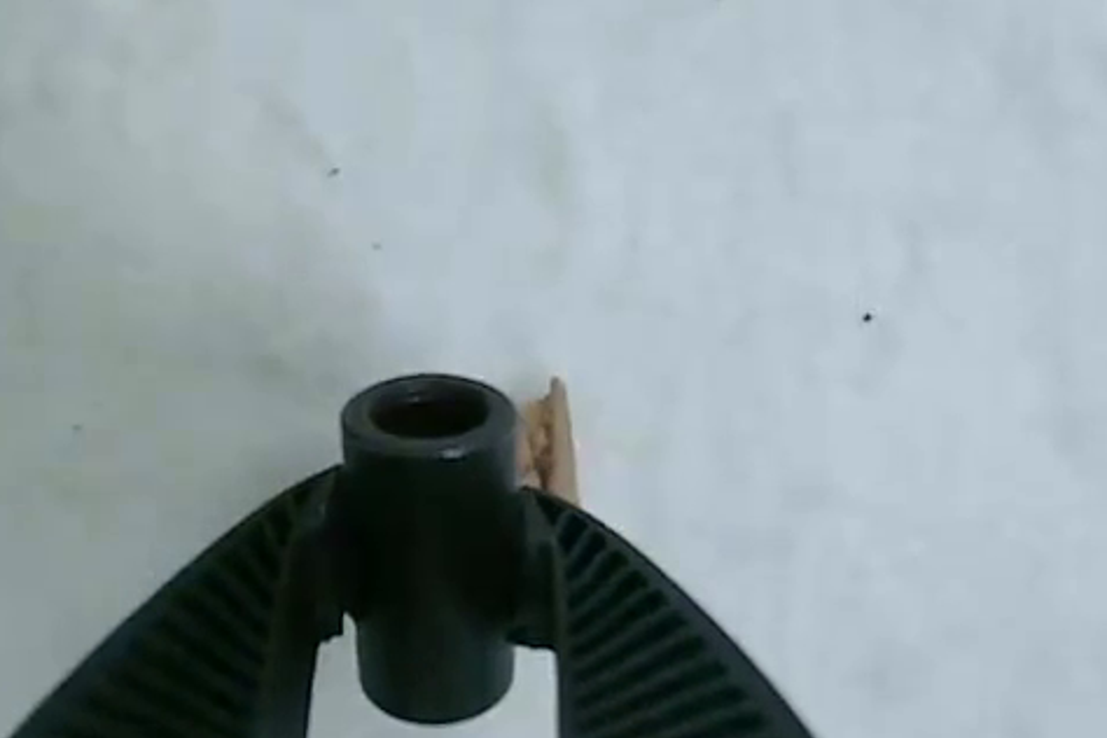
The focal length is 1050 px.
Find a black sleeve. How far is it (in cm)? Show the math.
Position in the image: (430, 561)
Opposite edges: (428, 374), (428, 725)
Span in the image = 725 − 374 = 351 px
Actual span ≈ 4.1 cm
Distance = focal length × actual span / span in the image = 1050 × 4.1 / 351 = 12.3 cm
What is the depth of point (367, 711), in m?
0.146
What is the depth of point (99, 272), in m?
0.137
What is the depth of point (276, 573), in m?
0.110
